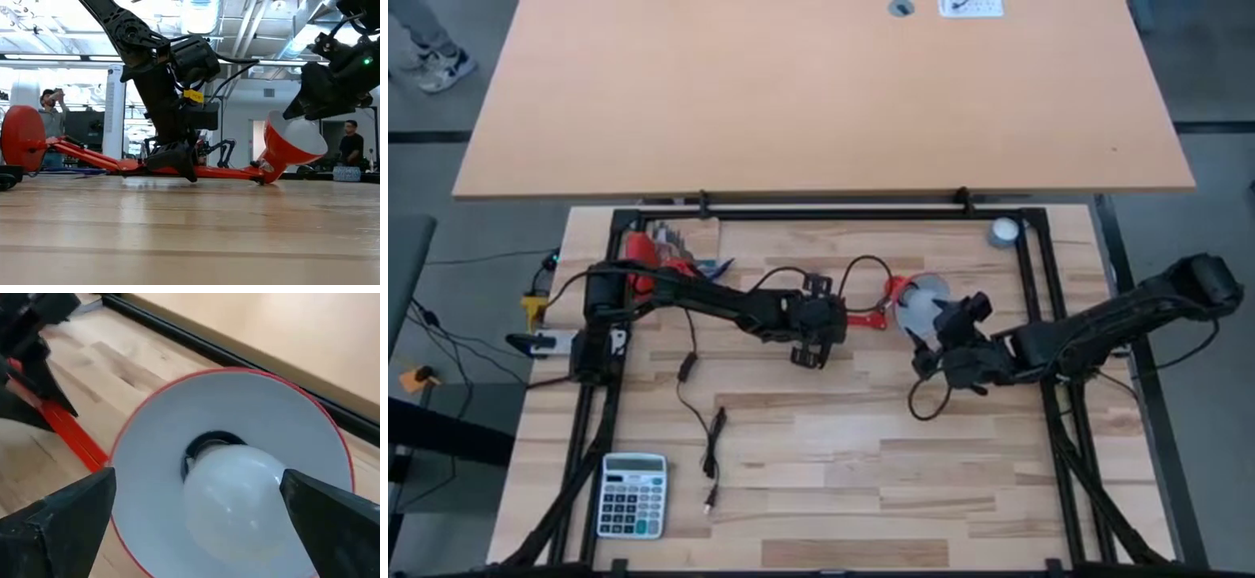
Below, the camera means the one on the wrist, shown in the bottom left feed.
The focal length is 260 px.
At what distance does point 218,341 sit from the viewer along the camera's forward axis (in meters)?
0.482

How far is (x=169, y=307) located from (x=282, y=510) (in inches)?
20.23

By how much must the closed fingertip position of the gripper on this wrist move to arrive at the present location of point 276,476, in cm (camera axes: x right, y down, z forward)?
(3.7, 0.0, 1.8)

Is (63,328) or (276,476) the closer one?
(276,476)

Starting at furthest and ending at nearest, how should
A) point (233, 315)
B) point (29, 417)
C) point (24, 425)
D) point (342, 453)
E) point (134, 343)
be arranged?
point (233, 315)
point (134, 343)
point (24, 425)
point (29, 417)
point (342, 453)

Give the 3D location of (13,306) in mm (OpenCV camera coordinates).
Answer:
(-134, -98, 186)

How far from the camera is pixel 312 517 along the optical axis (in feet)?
0.288

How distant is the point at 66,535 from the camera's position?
2.64 inches

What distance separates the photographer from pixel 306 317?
58.0cm

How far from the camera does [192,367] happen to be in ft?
1.302

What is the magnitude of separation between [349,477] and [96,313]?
508mm

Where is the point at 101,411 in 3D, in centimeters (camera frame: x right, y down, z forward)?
(-10.7, -2.9, 30.4)

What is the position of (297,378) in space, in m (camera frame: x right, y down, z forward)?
(0.173, -0.092, 0.422)

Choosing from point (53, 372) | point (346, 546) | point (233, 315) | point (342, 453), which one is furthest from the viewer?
point (233, 315)

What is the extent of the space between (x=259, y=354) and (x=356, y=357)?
180 mm

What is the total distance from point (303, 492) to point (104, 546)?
0.546 ft

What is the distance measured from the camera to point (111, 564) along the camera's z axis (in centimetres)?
19.0

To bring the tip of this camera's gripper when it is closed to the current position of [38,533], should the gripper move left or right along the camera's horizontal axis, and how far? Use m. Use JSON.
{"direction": "left", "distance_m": 0.039}

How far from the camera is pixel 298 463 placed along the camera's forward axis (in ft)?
0.507

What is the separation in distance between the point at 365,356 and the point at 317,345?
3.33 inches

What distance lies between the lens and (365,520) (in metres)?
0.067

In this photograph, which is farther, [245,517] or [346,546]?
[245,517]

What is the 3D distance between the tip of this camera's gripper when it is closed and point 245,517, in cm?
3.0

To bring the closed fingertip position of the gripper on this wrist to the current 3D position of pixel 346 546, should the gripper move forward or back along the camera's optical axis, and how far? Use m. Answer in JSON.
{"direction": "back", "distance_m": 0.036}

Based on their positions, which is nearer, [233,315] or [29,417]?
[29,417]

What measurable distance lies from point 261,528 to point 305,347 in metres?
0.448

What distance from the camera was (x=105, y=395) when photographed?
12.79 inches
